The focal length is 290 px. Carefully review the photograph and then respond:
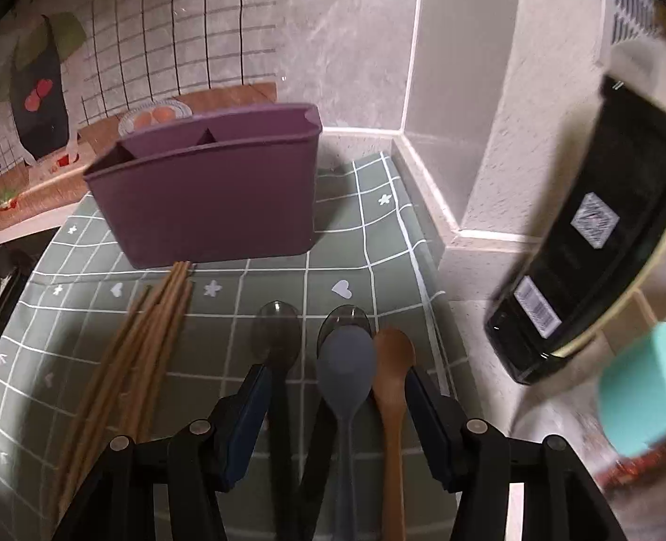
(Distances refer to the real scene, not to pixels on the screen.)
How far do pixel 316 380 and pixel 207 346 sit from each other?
0.077 metres

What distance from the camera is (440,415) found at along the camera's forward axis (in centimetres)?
7.3

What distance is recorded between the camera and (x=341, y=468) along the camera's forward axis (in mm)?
124

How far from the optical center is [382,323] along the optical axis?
19.1 cm

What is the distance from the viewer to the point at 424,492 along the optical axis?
114 mm

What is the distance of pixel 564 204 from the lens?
4.34 inches

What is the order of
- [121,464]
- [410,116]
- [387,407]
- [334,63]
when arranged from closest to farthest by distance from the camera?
[121,464] → [387,407] → [334,63] → [410,116]

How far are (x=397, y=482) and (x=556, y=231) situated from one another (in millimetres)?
155

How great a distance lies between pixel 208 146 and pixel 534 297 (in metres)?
0.220

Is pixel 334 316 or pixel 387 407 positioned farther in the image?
pixel 334 316

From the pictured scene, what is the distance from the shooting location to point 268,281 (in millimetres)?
217

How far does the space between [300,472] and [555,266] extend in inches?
6.90

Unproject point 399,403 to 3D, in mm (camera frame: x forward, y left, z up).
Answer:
(148, -38, -74)

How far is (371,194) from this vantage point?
11.06 inches

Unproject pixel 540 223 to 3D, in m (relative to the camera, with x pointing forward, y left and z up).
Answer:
(0.172, -0.151, 0.038)

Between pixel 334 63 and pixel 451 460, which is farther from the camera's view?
pixel 334 63

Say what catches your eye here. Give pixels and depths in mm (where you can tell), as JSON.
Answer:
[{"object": "teal-capped jar", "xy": [650, 394]}, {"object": "chopsticks", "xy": [146, 347], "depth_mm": 167}, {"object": "soy sauce bottle", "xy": [594, 258]}]

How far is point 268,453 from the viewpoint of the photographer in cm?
13.2
